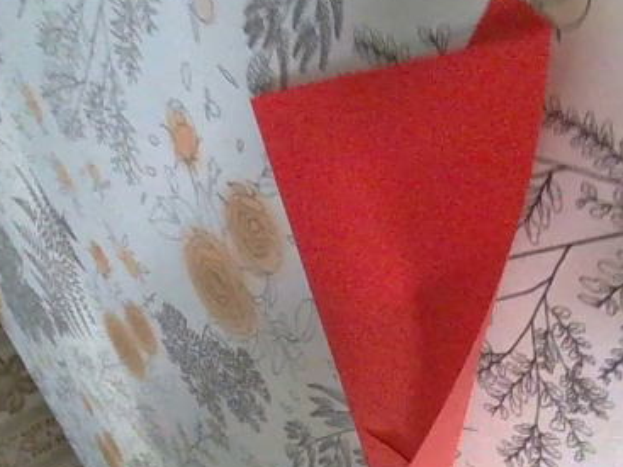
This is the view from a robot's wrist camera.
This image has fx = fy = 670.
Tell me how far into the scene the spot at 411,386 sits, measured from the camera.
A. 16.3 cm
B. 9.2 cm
A
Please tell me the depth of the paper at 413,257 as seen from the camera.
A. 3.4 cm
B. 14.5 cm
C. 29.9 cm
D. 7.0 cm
B
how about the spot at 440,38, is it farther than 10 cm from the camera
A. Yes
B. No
A
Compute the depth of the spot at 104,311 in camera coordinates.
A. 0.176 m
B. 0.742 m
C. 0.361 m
C
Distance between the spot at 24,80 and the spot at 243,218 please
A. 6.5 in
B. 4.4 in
A
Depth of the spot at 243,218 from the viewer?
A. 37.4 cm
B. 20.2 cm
B
